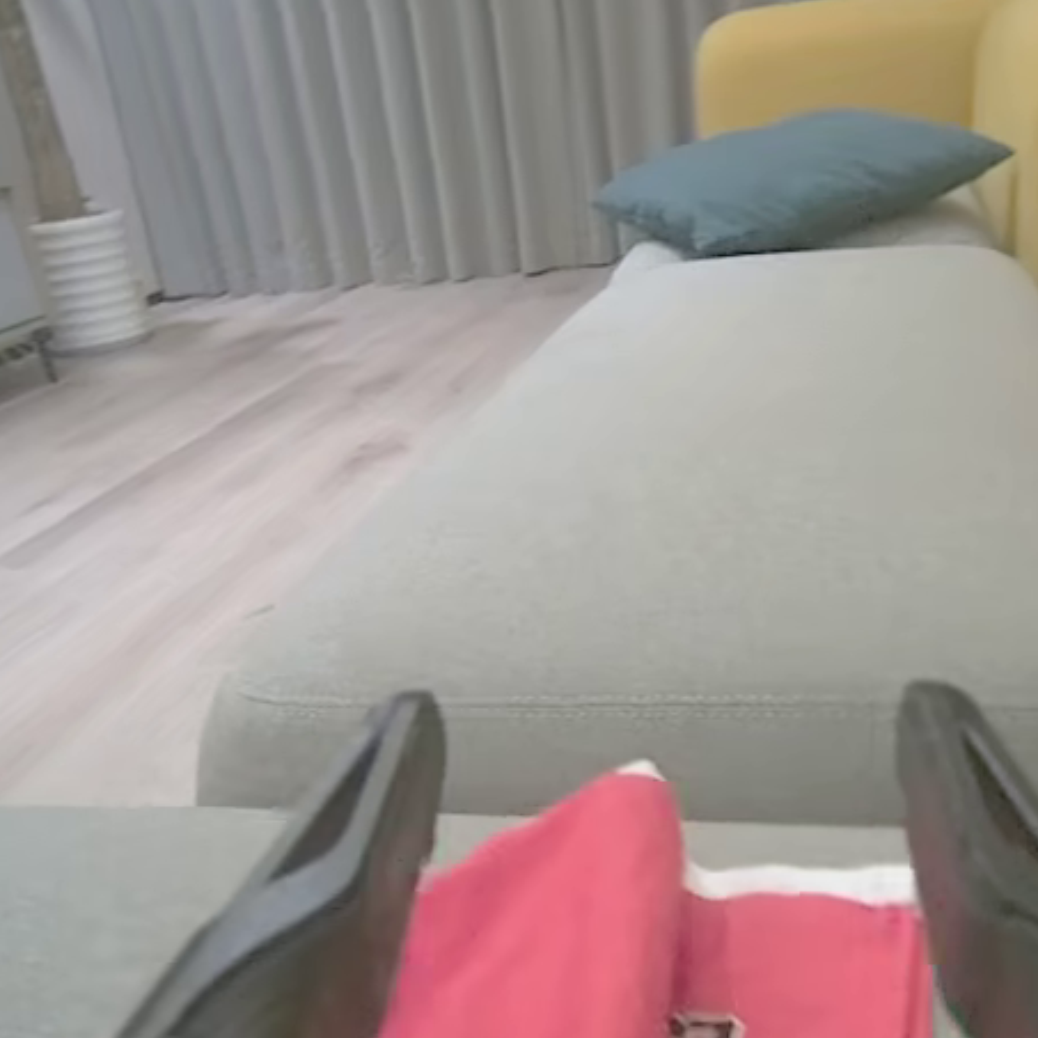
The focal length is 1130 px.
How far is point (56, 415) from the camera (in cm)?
256.4
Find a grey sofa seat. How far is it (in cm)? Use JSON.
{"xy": [791, 500], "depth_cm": 66.0}
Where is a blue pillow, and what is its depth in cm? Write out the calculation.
Pixel: (780, 184)
Edge pixels: (629, 224), (985, 137)
Size in the image = sqrt((985 - 629)^2 + (224 - 137)^2) = 366 px
Physical size ≈ 51.1 cm
Distance = focal length * physical size / size in the image = 1130 * 51.1 / 366 = 157.8 cm
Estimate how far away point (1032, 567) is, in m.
0.59
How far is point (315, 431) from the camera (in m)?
2.24
